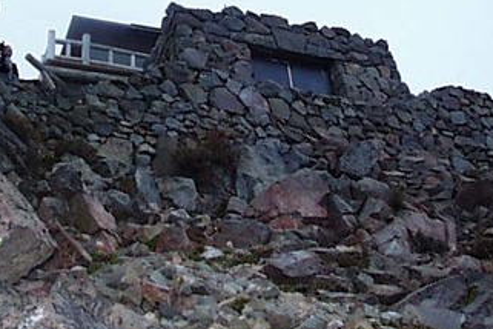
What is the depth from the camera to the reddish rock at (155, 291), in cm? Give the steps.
Edge pixels: (140, 288), (175, 299)
Actual size parallel to the image plane: about 22.5 cm
Size in the image = sqrt((175 - 140)^2 + (299 - 288)^2) = 37 px
Focal length: about 770 px
Distance = focal length * actual size / size in the image = 770 * 22.5 / 37 = 468.2 cm
